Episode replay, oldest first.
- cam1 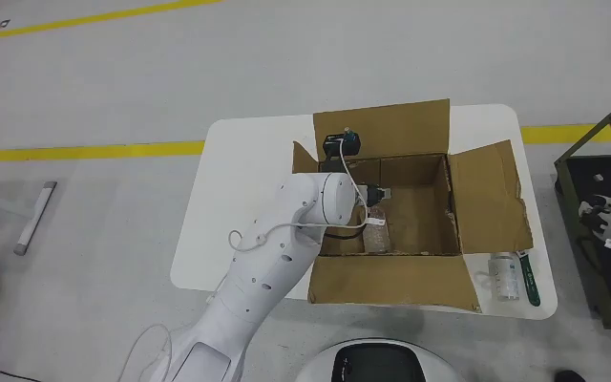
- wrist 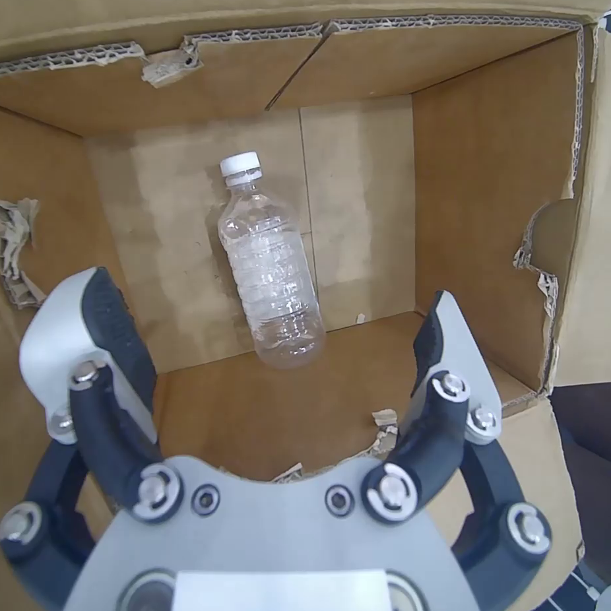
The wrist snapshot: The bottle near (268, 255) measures 6.4 centimetres across.
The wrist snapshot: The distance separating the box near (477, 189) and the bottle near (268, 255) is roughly 17.3 centimetres.
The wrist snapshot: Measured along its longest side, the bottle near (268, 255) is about 18.5 centimetres.
